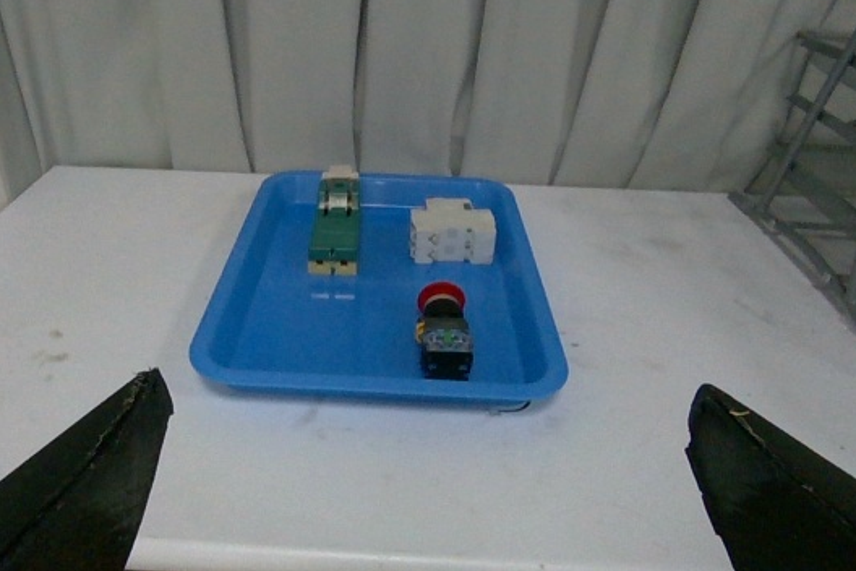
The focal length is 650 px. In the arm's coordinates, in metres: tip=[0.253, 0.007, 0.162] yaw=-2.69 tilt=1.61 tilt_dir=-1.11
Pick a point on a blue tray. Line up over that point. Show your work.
Blue tray: at (281, 330)
Spot straight below the gripper: below the picture
Error right in the picture ~ -0.067 m
Error up in the picture ~ 0.347 m
Picture right, in the arm's axes = (cos(yaw), sin(yaw)) = (cos(-2.69), sin(-2.69)) = (-0.900, -0.436)
Picture up, in the arm's axes = (-sin(yaw), cos(yaw)) = (0.436, -0.900)
Move = error right * picture right + error up * picture up = -0.067 * (-0.900, -0.436) + 0.347 * (0.436, -0.900) = (0.212, -0.283) m
Goal = tip + move = (0.253, 0.007) + (0.212, -0.283) = (0.465, -0.276) m
Distance to move = sqrt(0.212**2 + (-0.283)**2) = 0.354 m
Lined up already (within 0.02 m)? 0.354 >= 0.02, so no
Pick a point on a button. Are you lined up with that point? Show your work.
Button: at (445, 330)
Spot straight below the gripper: below the picture
Error right in the picture ~ 0.056 m
Error up in the picture ~ 0.306 m
Picture right, in the arm's axes = (cos(yaw), sin(yaw)) = (cos(-2.69), sin(-2.69)) = (-0.900, -0.436)
Picture up, in the arm's axes = (-sin(yaw), cos(yaw)) = (0.436, -0.900)
Move = error right * picture right + error up * picture up = 0.056 * (-0.900, -0.436) + 0.306 * (0.436, -0.900) = (0.083, -0.300) m
Goal = tip + move = (0.253, 0.007) + (0.083, -0.300) = (0.336, -0.293) m
Distance to move = sqrt(0.083**2 + (-0.300)**2) = 0.311 m
Lined up (within 0.02 m)? 0.311 >= 0.02, so no
